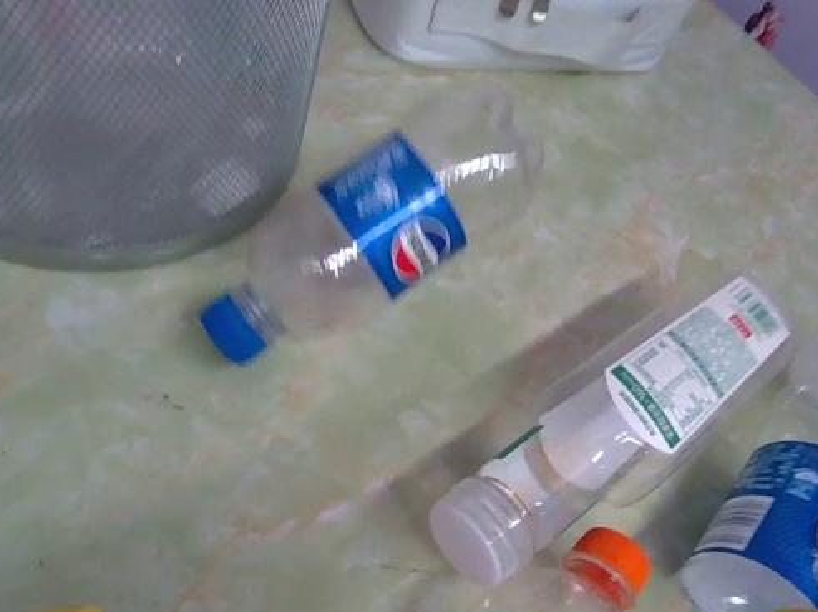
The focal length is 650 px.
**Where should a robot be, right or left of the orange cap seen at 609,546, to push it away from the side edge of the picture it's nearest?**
right

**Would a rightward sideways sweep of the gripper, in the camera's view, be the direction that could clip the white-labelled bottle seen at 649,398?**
yes

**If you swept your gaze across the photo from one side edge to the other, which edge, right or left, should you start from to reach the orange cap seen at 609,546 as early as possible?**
right

